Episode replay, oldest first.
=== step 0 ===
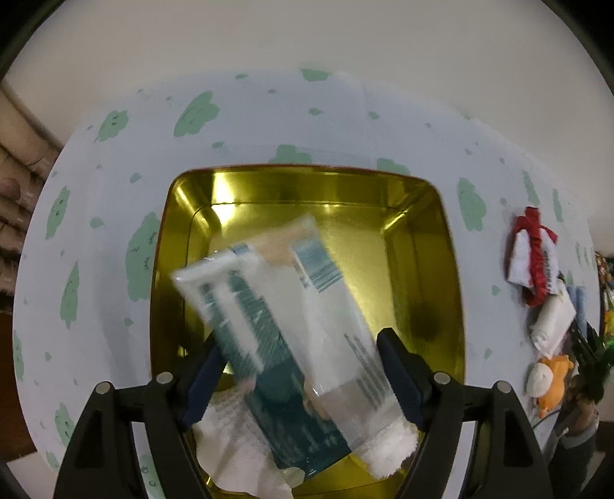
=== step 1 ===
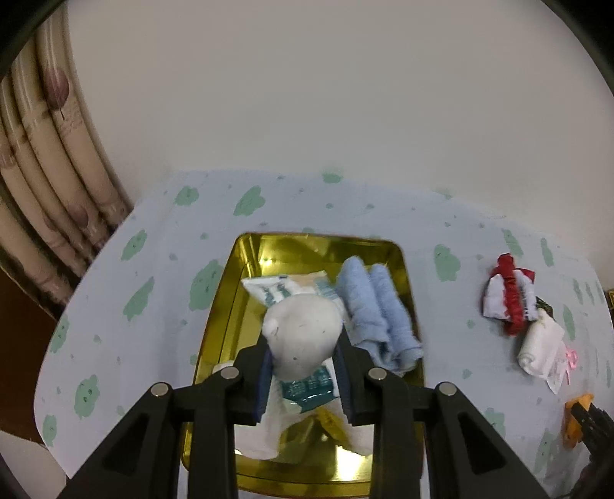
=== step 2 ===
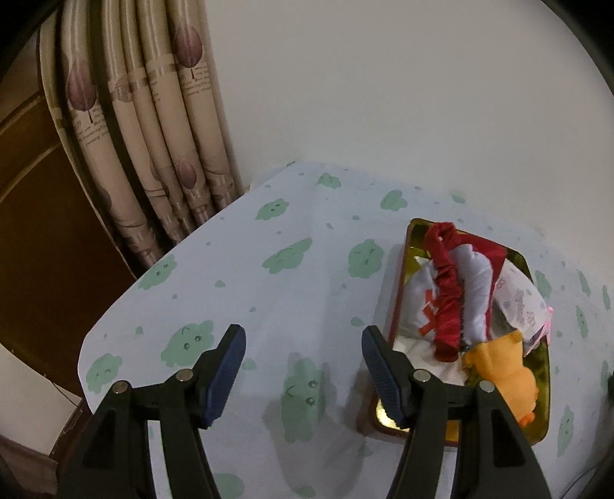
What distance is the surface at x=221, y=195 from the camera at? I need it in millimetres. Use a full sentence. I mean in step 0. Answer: The distance from the camera to the surface at x=221, y=195 comes out to 144 millimetres.
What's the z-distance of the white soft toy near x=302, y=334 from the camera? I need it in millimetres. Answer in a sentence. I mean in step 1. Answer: Measured from the camera, the white soft toy near x=302, y=334 is 98 millimetres away.
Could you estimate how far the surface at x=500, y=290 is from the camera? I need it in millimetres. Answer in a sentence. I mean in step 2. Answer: The camera sees the surface at x=500, y=290 at a depth of 152 millimetres.
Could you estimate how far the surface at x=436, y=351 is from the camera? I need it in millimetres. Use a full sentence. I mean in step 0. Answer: The distance from the camera to the surface at x=436, y=351 comes out to 139 millimetres.
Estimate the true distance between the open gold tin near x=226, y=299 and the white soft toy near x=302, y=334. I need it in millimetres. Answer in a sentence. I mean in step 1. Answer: The actual distance between the open gold tin near x=226, y=299 and the white soft toy near x=302, y=334 is close to 140 millimetres.
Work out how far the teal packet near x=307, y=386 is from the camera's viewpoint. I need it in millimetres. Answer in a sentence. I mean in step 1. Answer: The teal packet near x=307, y=386 lies at roughly 157 millimetres from the camera.
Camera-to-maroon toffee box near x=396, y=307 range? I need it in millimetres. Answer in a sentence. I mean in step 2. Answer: The maroon toffee box near x=396, y=307 sits 179 millimetres from the camera.
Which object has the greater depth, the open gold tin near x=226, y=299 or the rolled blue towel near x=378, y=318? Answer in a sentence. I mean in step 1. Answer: Comparing how far the open gold tin near x=226, y=299 and the rolled blue towel near x=378, y=318 are from the camera, the farther is the open gold tin.
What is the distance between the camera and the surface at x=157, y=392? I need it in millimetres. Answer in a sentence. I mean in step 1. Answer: By my estimate, the surface at x=157, y=392 is 62 millimetres from the camera.
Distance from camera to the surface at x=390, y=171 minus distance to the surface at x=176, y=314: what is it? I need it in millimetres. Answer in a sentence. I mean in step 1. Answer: The front-to-back separation from the surface at x=176, y=314 back to the surface at x=390, y=171 is 120 millimetres.
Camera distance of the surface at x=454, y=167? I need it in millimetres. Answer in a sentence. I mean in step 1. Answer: The z-distance from the camera to the surface at x=454, y=167 is 315 millimetres.
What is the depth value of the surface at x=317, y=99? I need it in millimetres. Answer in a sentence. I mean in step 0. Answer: From where the picture was taken, the surface at x=317, y=99 is about 199 millimetres away.
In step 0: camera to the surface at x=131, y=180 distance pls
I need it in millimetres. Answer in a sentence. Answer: Along the camera's viewing axis, the surface at x=131, y=180 is 168 millimetres out.
